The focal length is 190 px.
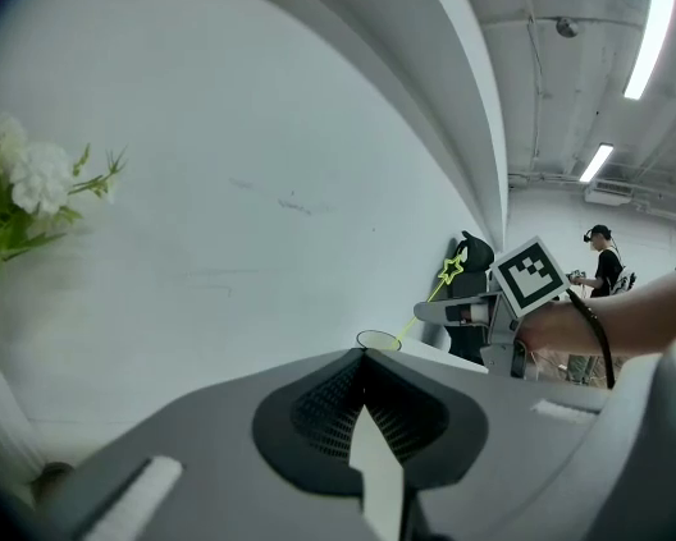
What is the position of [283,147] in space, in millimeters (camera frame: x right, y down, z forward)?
(-71, -151, 212)

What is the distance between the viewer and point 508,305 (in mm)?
151

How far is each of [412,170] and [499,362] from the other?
44.4 centimetres

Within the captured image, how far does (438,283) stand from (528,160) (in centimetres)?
376.8

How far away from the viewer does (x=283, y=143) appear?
21.0 centimetres

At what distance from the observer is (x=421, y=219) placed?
50.2 cm

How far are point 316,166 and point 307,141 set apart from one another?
0.04 meters

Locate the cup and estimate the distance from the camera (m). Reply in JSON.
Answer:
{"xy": [379, 340], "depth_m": 0.321}

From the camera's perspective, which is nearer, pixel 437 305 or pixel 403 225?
pixel 437 305

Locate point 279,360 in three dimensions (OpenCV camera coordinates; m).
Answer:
(-0.087, 0.132, 0.273)

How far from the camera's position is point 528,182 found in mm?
2695

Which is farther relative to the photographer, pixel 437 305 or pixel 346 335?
pixel 346 335

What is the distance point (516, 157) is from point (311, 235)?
4157 mm

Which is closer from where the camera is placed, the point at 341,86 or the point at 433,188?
the point at 341,86

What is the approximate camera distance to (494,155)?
0.54 metres

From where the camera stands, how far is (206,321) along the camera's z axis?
0.20m

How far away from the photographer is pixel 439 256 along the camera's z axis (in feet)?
2.19

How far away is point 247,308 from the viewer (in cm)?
22.9

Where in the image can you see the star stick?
(452, 267)
